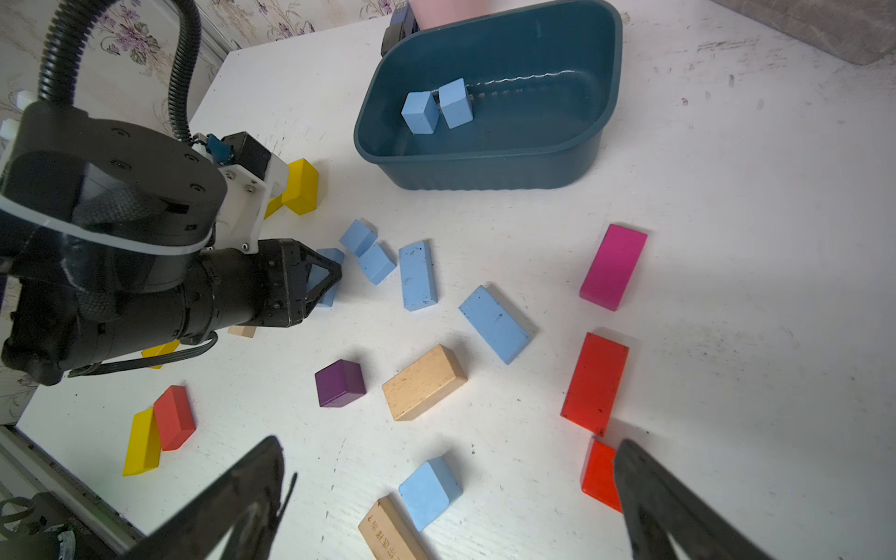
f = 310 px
To place a cup beside the magenta block located at (623, 241) on the side away from the plain wooden block located at (434, 376), should it go left or right of the magenta block located at (623, 241) in the image? -> right
If every pixel's x is replaced by image width minus x, does the magenta block located at (623, 241) then sit to the left or right of the plain wooden block located at (434, 376)? -> left
